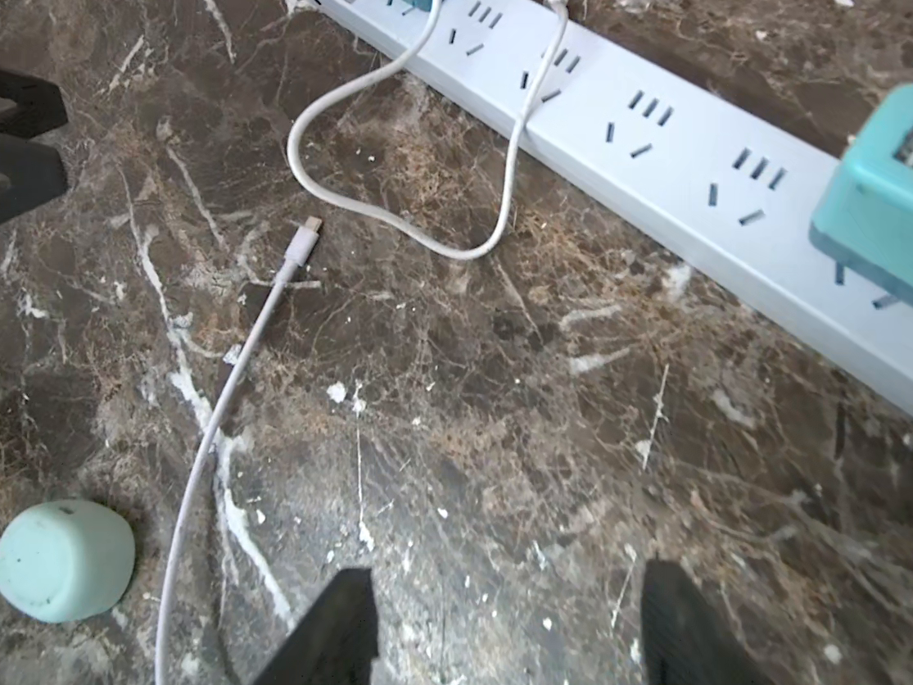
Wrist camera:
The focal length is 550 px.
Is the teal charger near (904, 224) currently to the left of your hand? no
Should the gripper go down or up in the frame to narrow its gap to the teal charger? up
